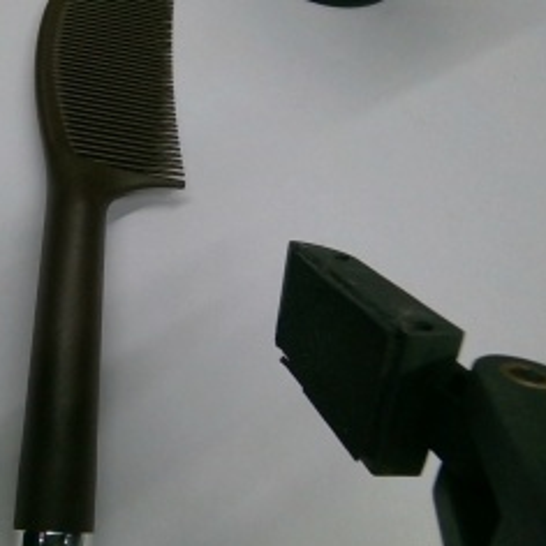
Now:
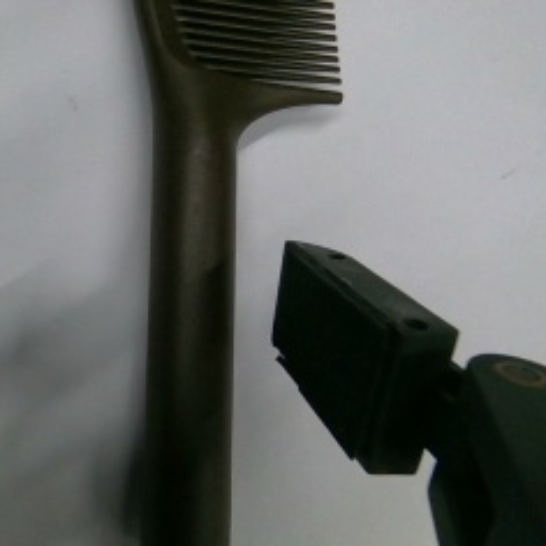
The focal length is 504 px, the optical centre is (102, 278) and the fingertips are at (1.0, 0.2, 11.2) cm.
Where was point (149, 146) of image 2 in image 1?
[47, 218]
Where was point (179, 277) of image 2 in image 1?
[58, 304]
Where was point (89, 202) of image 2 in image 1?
out of view
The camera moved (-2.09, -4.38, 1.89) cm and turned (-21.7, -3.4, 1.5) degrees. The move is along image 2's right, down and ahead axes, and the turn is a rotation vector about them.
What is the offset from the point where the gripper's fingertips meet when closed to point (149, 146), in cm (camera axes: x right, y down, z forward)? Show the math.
Match in image 1: (47, 218)
Lens distortion: small
With the camera's turn undone = (47, 218) rotated by (21.7, 3.4, -1.5) degrees = (68, 7)
Parallax in y = 7 − 146 = -139 px
Pixels from centre = 7 − 278 = -271 px
Depth = (focal length × move down − pixels from centre × move ahead) ÷ parallax = (504 × (-4.38) − (-271) × 1.89) ÷ (-139) = (-2207.52 − (-512.19)) ÷ (-139) = -1695.33 ÷ (-139) = 12.2 cm
Right of the camera = (x − centre x) × depth ÷ focal length = (149 − 102) × 12.2 ÷ 504 = 1.1 cm
Down from the camera = (y − centre y) × depth ÷ focal length = (146 − 278) × 12.2 ÷ 504 = -3.2 cm
Offset = (right, down, depth) − fingertips = (1.1, -3.2, 12.2) − (1.0, 0.2, 11.2) = (0.1, -3.4, 1.0) cm
Between the fingers? no
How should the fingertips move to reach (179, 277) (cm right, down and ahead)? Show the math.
Match in image 1: (58, 304)
Lens distortion: small
With the camera's turn undone = (58, 304) rotated by (21.7, 3.4, -1.5) degrees = (85, 108)
Parallax in y = 108 − 277 = -169 px
Pixels from centre = 108 − 278 = -170 px
Depth = (focal length × move down − pixels from centre × move ahead) ÷ parallax = (504 × (-4.38) − (-170) × 1.89) ÷ (-169) = (-2207.52 − (-321.3)) ÷ (-169) = -1886.22 ÷ (-169) = 11.2 cm
Right of the camera = (x − centre x) × depth ÷ focal length = (179 − 102) × 11.2 ÷ 504 = 1.7 cm
Down from the camera = (y − centre y) × depth ÷ focal length = (277 − 278) × 11.2 ÷ 504 = 0.0 cm
Offset = (right, down, depth) − fingertips = (1.7, 0.0, 11.2) − (1.0, 0.2, 11.2) = (0.7, -0.2, 0.0) cm
Between the fingers? yes
